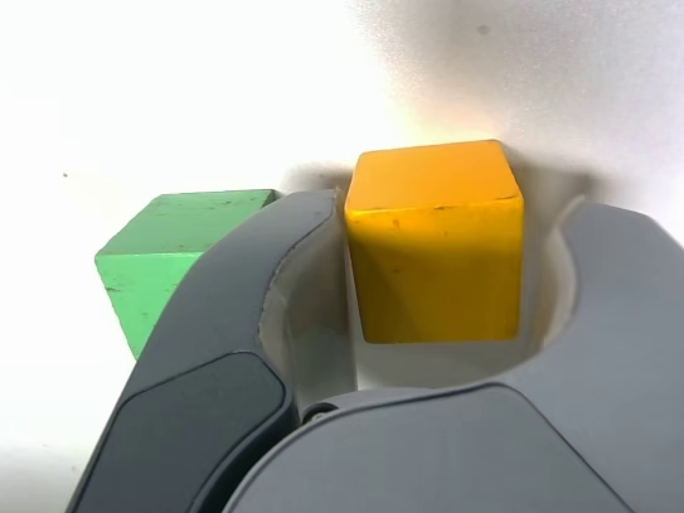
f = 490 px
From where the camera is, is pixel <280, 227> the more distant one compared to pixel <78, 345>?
No.

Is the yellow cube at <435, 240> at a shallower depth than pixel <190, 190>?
Yes.

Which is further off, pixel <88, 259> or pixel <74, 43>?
Pixel <88, 259>, it's more distant.

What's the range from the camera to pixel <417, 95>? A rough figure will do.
That's 0.14 m.

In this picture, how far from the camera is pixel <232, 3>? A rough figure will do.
Approximately 0.13 m.

